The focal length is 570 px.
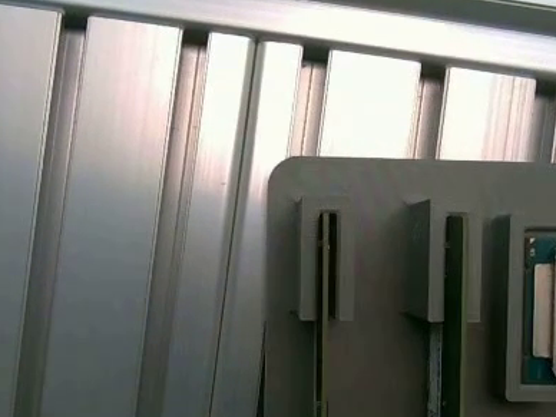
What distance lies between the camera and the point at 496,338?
17.8 centimetres

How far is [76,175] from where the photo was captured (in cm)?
18.9

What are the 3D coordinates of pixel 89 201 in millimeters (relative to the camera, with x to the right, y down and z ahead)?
(-62, -2, 188)

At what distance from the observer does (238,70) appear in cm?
19.4

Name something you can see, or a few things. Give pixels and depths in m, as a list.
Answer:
- ram (323,338): 0.158 m
- dark expansion card (446,338): 0.163 m
- ribbed aluminium table (40,267): 0.186 m
- grey holder (384,381): 0.179 m

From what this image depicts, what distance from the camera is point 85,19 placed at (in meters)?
0.196

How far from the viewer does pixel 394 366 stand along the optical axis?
17.9 centimetres

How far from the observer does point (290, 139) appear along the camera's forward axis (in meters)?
0.192

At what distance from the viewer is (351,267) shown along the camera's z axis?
161mm

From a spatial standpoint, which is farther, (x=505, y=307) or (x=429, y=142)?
(x=429, y=142)

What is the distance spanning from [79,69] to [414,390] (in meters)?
0.154

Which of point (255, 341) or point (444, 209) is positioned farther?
point (255, 341)

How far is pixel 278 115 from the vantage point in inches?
7.59

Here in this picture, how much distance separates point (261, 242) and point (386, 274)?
4.2 centimetres

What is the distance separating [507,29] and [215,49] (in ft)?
0.332

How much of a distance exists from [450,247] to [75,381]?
0.128m

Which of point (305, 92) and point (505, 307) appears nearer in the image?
point (505, 307)

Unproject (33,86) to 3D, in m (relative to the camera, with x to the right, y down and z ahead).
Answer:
(-0.081, -0.040, 0.191)
